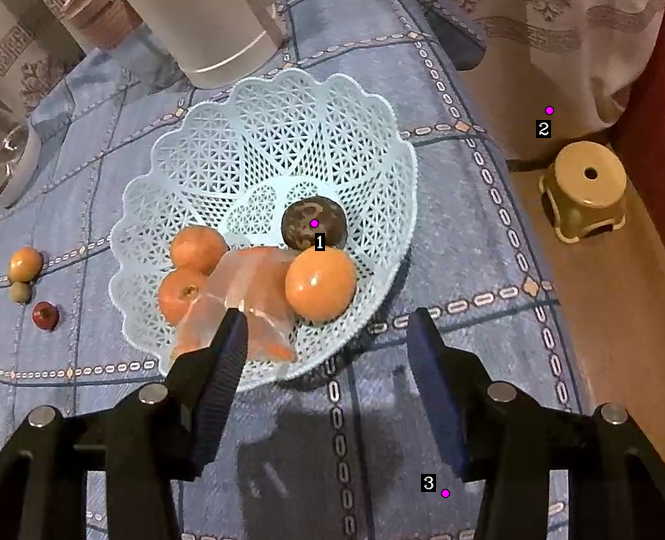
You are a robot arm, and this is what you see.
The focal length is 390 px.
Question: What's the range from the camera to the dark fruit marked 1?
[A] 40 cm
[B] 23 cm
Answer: [B] 23 cm

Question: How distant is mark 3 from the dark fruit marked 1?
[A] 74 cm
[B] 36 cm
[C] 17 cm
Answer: [C] 17 cm

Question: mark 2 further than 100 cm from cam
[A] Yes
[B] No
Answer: [B] No

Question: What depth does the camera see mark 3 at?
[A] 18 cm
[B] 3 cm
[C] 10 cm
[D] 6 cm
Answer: [A] 18 cm

